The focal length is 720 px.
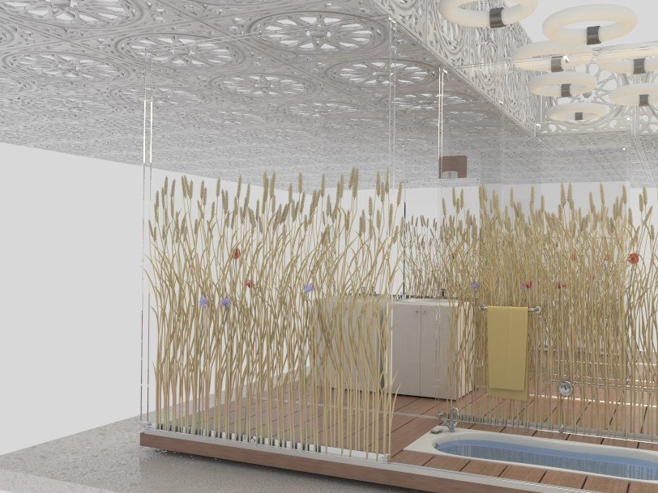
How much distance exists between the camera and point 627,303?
186 inches

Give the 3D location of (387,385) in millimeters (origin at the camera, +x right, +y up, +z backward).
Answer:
(345, -819, -4204)

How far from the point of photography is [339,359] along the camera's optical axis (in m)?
4.27

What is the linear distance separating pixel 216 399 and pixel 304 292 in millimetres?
953

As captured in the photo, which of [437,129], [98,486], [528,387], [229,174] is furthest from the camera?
[437,129]

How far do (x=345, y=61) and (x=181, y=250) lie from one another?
1641 mm

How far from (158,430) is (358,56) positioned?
9.11 ft

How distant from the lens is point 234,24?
500 centimetres

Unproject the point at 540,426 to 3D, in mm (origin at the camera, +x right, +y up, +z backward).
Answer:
(1475, -1252, -4956)

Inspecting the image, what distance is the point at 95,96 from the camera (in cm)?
741

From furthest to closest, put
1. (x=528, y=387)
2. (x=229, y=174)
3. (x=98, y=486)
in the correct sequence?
(x=528, y=387), (x=229, y=174), (x=98, y=486)

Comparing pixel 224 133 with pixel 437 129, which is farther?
pixel 437 129

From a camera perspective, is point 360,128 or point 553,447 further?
point 553,447

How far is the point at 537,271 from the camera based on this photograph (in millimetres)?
4980

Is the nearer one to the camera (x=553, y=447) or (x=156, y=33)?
(x=553, y=447)

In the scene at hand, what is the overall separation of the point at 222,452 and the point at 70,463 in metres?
0.99

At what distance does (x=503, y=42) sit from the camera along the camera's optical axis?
7843mm

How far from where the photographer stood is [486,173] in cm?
515

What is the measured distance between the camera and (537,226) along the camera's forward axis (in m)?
4.98

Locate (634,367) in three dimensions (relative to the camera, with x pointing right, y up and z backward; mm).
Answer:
(2016, -798, -4695)

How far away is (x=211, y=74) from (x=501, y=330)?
8.63 feet

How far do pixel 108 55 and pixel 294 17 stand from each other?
6.09ft

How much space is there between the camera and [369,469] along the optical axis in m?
4.19
